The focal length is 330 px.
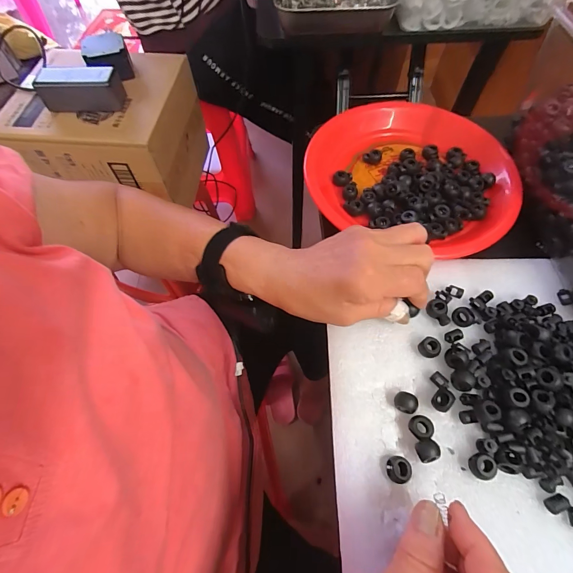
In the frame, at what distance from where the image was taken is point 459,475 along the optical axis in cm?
24.1

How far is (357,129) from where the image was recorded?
41.6 cm

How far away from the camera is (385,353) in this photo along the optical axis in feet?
0.94

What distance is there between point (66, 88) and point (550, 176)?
696mm

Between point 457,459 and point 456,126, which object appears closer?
point 457,459

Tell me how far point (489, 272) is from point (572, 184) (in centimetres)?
10.9

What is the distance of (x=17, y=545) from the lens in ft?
0.54

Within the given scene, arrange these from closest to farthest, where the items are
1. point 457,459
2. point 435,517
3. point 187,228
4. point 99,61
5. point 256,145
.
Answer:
point 435,517, point 457,459, point 187,228, point 99,61, point 256,145

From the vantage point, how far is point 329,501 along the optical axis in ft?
2.77

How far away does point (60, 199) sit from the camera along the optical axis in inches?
11.19

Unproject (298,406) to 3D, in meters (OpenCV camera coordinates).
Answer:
(0.035, 0.348, 0.955)

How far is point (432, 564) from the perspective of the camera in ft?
0.58

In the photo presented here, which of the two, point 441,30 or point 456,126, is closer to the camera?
point 456,126

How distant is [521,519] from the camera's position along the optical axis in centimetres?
22.9

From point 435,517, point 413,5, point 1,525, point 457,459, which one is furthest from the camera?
point 413,5

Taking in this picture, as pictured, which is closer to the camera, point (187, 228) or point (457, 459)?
point (457, 459)

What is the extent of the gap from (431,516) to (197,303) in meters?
0.41

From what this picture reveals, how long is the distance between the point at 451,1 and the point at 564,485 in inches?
25.45

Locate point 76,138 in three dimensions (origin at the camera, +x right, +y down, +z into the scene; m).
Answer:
(-0.345, -0.243, 0.541)

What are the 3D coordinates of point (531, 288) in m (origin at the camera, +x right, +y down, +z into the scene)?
(0.232, 0.001, 0.311)

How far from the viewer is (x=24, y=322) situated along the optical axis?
0.19 meters

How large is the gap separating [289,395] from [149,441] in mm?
758

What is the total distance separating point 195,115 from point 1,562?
78.0 centimetres
